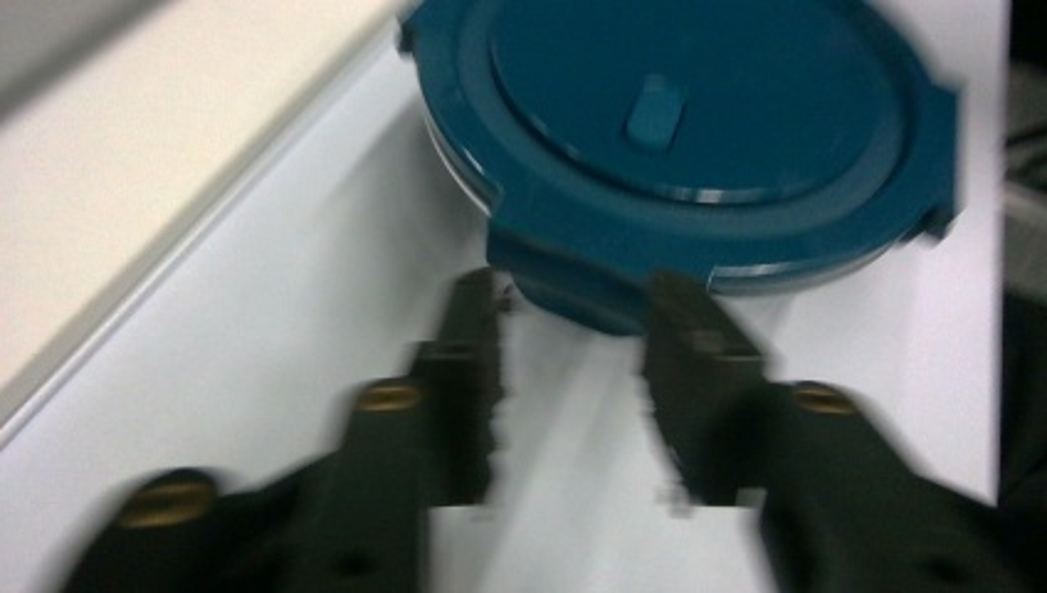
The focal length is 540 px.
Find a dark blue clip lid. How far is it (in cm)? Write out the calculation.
Location: (692, 112)
Edge pixels: (450, 168), (956, 168)
Apparent size = 956 − 450 = 506 px
Real size ≈ 12.2 cm
Distance = focal length × real size / apparent size = 540 × 12.2 / 506 = 13.0 cm
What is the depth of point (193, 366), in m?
0.165
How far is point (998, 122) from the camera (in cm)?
23.6
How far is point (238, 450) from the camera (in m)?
0.154
